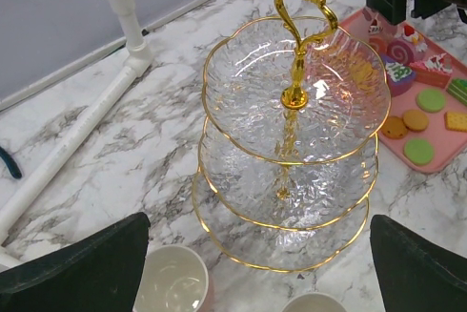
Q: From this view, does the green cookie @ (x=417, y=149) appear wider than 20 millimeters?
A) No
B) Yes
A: B
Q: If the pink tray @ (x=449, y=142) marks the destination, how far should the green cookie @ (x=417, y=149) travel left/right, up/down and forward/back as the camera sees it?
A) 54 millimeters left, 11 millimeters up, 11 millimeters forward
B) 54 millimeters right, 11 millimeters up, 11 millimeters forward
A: B
